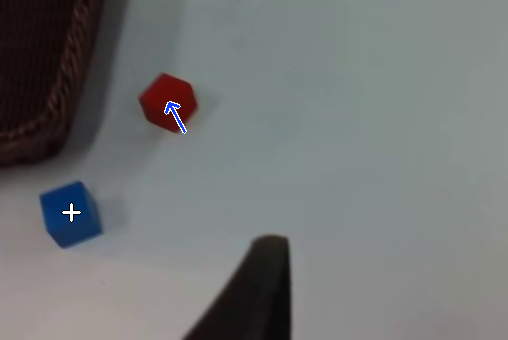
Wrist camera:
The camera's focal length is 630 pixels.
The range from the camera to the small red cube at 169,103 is 18.8 in.
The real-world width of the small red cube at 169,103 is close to 1.6 in.
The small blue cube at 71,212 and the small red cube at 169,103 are 4.2 in apart.
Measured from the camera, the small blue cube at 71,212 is 16.4 in away.
